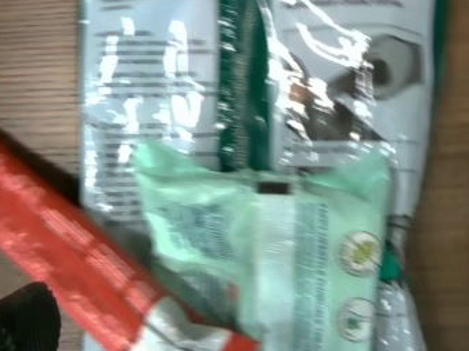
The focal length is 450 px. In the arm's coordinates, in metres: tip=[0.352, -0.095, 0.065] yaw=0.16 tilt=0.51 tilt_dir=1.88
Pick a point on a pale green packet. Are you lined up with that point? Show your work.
Pale green packet: pixel (276, 232)
Where the gripper would land: (290, 273)
Offset right in the image: about -0.004 m
Offset up in the image: about 0.011 m
Image right, in the arm's axes = (cos(yaw), sin(yaw)) = (cos(0.16), sin(0.16)) = (0.987, 0.159)
Image up, in the arm's axes = (-sin(yaw), cos(yaw)) = (-0.159, 0.987)
Move = offset right * image right + offset up * image up = -0.004 * (0.987, 0.159) + 0.011 * (-0.159, 0.987) = (-0.006, 0.010) m
Goal = tip + move = (0.352, -0.095) + (-0.006, 0.010) = (0.346, -0.085) m
Distance to move = sqrt((-0.006)^2 + 0.010^2) = 0.012 m
Lined up (within 0.02 m)? 0.012 < 0.02, so yes
